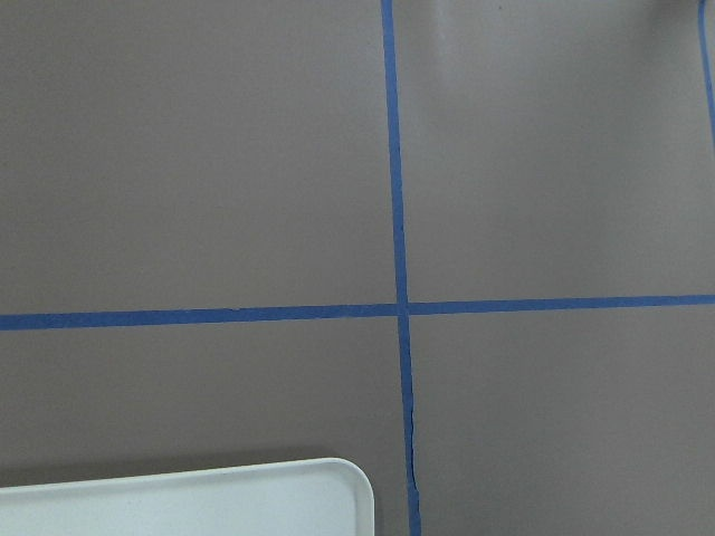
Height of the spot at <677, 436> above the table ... 0 mm
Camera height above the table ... 387 mm
